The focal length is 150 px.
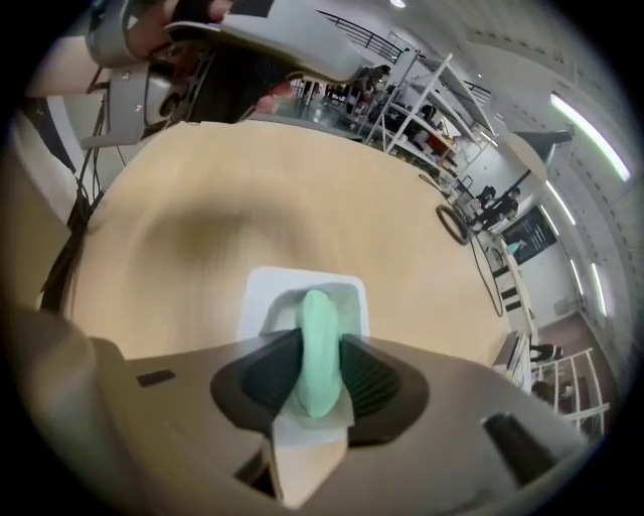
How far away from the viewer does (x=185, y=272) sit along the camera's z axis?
0.423 feet

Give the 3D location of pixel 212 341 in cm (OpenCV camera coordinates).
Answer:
(-10.0, 7.8, 11.1)

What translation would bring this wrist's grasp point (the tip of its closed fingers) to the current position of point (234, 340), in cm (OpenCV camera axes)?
(-7.3, 2.4, 1.2)

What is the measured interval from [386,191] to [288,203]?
0.256 m

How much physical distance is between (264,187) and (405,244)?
265 mm

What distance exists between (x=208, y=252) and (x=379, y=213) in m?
0.289

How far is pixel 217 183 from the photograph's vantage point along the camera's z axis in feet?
0.649

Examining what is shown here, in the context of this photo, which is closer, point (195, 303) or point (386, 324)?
point (195, 303)

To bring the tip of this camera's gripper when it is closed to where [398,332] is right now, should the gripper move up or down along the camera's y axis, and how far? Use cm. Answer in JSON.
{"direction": "down", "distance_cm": 4.6}

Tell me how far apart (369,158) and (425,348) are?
51.1 centimetres

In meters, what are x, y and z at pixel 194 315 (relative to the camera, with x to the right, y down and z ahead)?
(-0.121, 0.057, 0.115)

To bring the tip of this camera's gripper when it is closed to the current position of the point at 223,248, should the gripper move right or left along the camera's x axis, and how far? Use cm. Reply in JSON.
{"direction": "left", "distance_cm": 10.5}

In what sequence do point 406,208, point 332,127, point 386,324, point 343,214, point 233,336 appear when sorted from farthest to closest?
point 332,127 > point 406,208 > point 343,214 > point 386,324 > point 233,336

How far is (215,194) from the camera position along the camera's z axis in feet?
0.615

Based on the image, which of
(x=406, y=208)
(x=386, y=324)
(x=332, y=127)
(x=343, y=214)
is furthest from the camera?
(x=332, y=127)

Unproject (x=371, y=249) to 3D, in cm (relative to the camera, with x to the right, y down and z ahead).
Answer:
(7.8, -1.1, 22.7)

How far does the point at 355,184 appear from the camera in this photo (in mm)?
309

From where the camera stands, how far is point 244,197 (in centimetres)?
20.1

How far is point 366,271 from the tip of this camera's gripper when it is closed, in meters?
0.123

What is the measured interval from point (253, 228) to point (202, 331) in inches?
5.05

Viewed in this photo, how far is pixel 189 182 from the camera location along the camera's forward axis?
18.1 centimetres

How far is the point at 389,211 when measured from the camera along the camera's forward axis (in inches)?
11.84

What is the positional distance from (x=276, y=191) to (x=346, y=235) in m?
0.130

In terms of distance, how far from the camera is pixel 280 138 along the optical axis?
0.329 m

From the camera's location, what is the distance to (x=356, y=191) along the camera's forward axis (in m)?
0.295

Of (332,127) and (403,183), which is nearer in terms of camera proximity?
(403,183)
